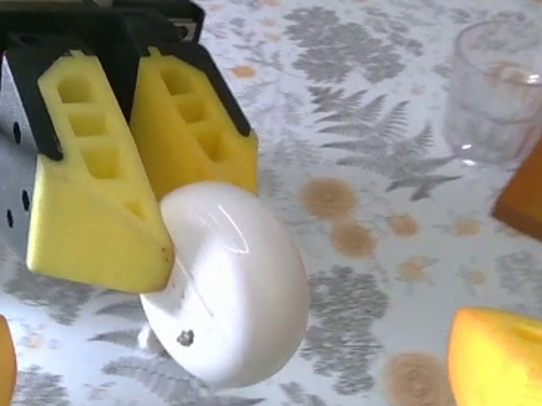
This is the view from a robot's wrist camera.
How wide do my fingers need to spread to hold the case (centimetres)? Tell me briefly.
Answer:
The width across the case works out to 3.2 centimeters.
how long is the case actually, not in the image
Answer in centimetres. Tell me briefly.
Answer:
The longest measurement of the case is around 4.5 centimeters.
